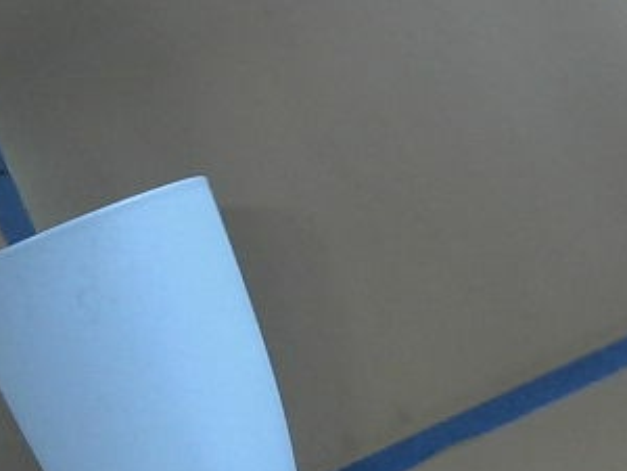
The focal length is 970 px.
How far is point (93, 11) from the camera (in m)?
0.332
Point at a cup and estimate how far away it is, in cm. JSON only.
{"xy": [113, 325], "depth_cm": 24.6}
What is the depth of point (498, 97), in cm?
34.5
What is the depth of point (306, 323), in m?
0.326
